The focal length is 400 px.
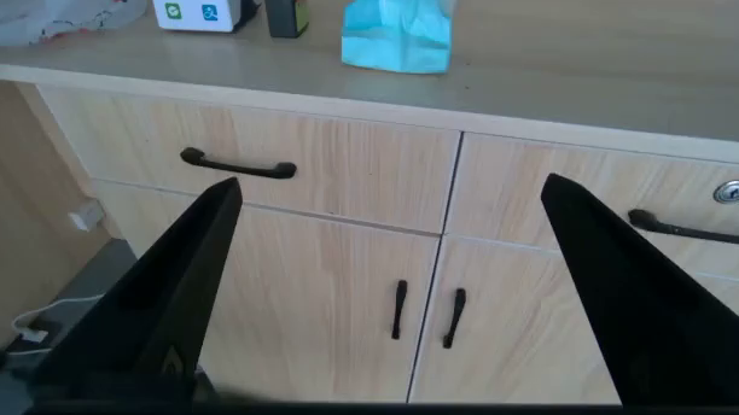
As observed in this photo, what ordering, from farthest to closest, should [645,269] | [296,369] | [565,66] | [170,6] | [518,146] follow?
[296,369] → [170,6] → [565,66] → [518,146] → [645,269]

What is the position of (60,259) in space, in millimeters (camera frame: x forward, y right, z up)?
(1275, -1015, -173)

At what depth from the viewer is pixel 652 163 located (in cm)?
29.2

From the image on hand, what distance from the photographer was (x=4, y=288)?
1.141 metres

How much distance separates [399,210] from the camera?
14.99 inches

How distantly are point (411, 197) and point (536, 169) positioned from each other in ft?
0.360

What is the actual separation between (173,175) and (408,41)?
287 millimetres

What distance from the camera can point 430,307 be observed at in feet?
1.614

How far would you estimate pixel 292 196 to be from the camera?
402 millimetres

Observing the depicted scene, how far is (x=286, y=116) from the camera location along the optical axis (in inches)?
13.02

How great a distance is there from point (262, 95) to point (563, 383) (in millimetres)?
549

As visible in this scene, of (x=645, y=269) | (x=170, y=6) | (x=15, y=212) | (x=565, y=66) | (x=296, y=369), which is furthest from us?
(x=15, y=212)

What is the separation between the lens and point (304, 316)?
0.597 metres

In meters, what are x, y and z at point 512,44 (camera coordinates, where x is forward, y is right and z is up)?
(0.403, 0.147, 0.168)

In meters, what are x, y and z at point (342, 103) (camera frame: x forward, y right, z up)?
(0.314, -0.022, 0.083)

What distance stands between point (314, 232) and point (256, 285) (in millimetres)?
181

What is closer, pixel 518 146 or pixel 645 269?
pixel 645 269

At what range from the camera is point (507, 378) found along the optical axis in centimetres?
58.3

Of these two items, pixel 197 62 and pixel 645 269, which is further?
pixel 197 62

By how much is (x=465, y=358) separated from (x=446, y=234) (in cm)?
26.7

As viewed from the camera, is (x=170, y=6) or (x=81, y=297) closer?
(x=170, y=6)

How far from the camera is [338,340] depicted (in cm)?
62.7
